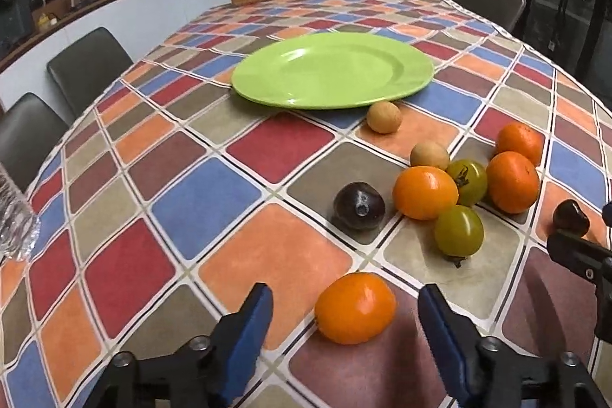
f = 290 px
Operator: To get to the small orange fruit at pixel (x=357, y=305), does the green plate at pixel (x=331, y=70) need to travel up or down in the frame?
Robot: Down
Operator: to bring the small orange fruit at pixel (x=357, y=305) to the green plate at pixel (x=331, y=70), closer to camera or farther from camera?
Robot: Farther
Operator: The gripper's maximum opening is 2 cm. Is the small orange fruit at pixel (x=357, y=305) too wide to go between the fingers? Return a boolean.
Robot: True
